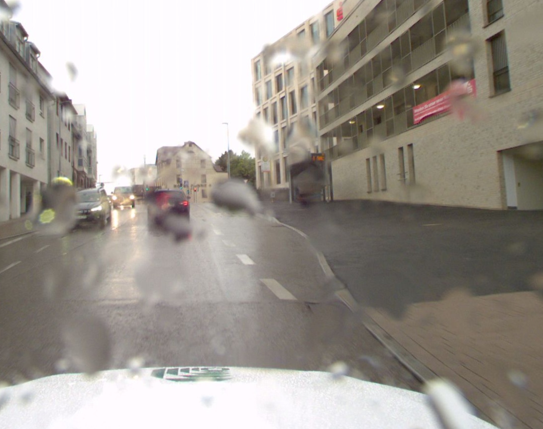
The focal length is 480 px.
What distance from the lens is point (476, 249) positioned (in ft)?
34.7

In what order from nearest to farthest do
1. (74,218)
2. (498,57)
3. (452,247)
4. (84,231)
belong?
(452,247) → (84,231) → (74,218) → (498,57)

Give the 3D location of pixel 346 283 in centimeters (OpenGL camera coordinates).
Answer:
(107, -103, -787)

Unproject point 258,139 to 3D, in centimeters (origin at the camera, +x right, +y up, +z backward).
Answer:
(-244, 1075, -6954)

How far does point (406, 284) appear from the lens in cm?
756

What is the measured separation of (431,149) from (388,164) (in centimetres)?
458

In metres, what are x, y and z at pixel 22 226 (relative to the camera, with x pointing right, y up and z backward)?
(-11.09, -0.55, -19.90)

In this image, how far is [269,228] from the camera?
17.8 meters

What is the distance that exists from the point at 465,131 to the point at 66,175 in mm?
29289

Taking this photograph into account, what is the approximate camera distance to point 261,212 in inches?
997

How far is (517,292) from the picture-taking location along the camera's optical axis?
6782 millimetres

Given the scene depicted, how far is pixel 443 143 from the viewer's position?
80.0 ft

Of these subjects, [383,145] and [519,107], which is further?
[383,145]

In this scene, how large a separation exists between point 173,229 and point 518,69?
13990 millimetres

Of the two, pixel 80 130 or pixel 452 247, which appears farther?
pixel 80 130

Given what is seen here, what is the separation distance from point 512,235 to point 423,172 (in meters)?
14.6

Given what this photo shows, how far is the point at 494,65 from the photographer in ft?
68.7

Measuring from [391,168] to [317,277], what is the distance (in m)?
22.1

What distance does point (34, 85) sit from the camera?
27050 mm

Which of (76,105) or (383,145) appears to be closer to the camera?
(383,145)

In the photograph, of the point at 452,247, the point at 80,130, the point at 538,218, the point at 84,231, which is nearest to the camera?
the point at 452,247

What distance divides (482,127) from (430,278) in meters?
15.6

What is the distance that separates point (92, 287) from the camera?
7147 mm
